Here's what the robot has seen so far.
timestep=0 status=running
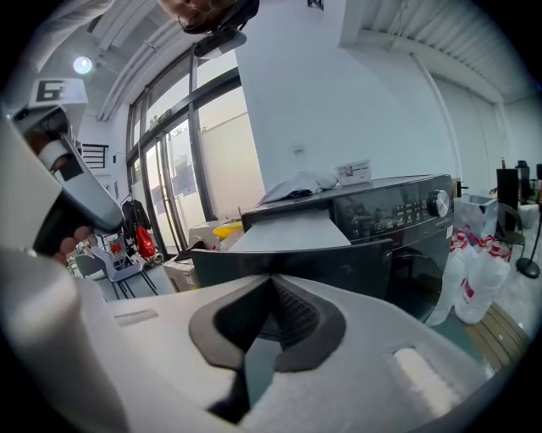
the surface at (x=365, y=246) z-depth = 9.7 centimetres
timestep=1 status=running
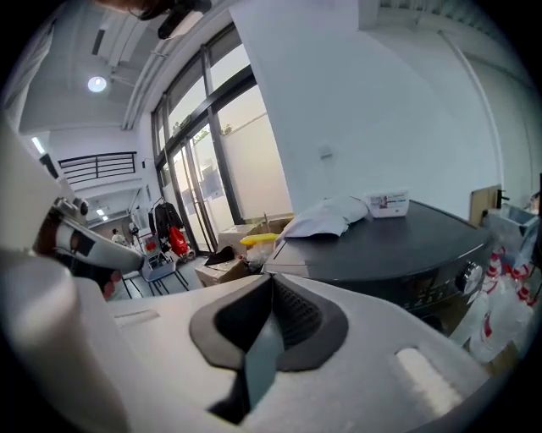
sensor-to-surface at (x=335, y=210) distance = 37.7 centimetres
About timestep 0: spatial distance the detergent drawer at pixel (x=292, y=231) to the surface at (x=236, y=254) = 10.8 centimetres
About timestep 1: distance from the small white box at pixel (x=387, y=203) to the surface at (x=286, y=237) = 36.2 centimetres
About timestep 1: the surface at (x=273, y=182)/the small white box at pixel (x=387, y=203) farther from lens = The surface at (x=273, y=182)
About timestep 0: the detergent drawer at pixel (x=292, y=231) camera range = 20.4 centimetres
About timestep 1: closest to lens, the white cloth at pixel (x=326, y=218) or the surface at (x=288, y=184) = The white cloth at pixel (x=326, y=218)
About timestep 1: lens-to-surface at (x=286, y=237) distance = 44.9 centimetres
